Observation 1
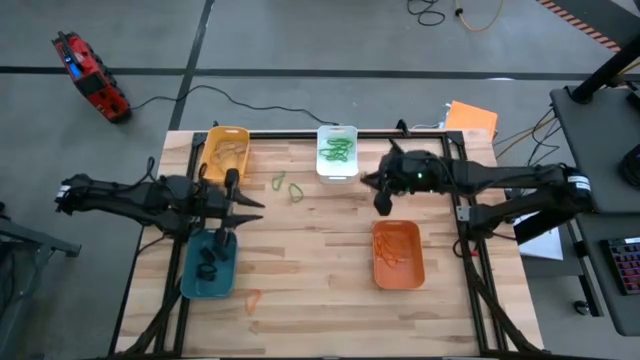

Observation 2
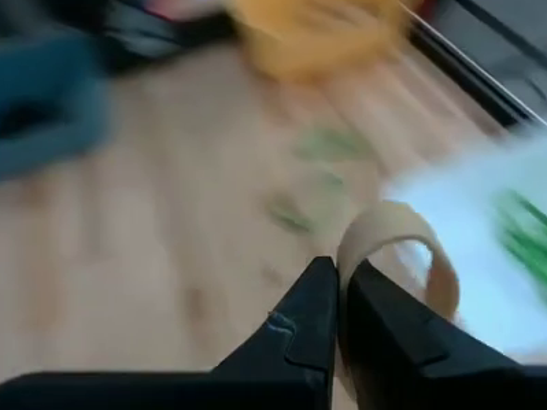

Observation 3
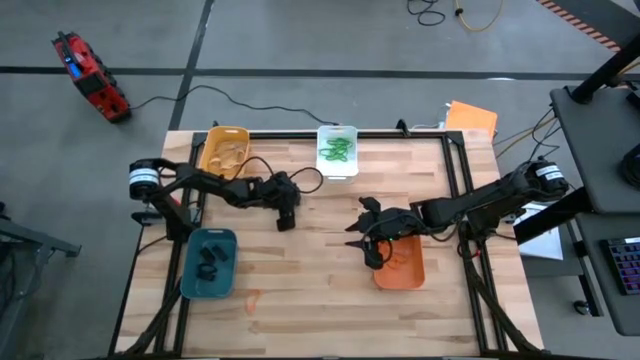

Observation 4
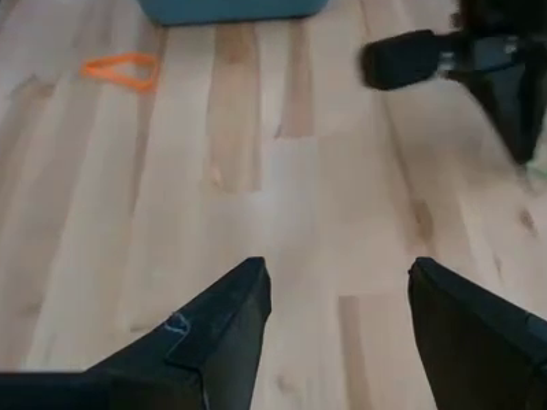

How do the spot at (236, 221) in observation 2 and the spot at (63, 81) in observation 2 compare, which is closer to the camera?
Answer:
the spot at (236, 221) in observation 2
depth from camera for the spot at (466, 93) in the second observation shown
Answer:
~47.2 cm
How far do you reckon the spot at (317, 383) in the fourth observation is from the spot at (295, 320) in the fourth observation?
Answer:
~3.7 cm
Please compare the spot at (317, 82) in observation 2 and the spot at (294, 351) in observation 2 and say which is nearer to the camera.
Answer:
the spot at (294, 351) in observation 2
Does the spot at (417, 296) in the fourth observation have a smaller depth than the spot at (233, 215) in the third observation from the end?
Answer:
yes
